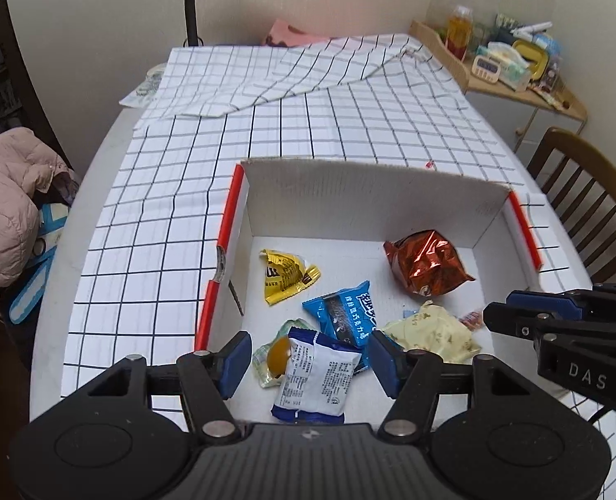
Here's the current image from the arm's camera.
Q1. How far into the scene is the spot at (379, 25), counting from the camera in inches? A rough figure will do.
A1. about 30 inches

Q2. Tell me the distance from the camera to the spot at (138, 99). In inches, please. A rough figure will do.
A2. about 22 inches

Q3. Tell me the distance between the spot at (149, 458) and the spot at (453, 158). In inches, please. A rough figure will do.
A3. about 21 inches

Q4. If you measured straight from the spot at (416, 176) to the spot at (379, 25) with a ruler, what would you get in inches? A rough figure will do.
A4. about 31 inches

